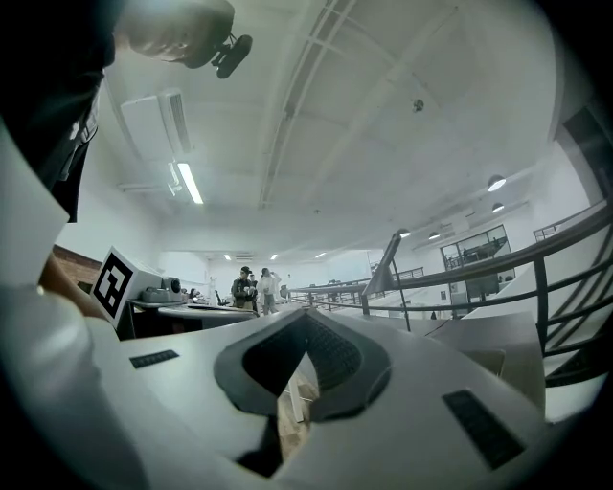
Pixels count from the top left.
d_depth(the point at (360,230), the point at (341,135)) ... 2.65 m
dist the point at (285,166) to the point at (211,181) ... 1.75 m
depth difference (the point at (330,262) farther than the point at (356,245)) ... 0.90 m
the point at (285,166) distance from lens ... 2.99 m
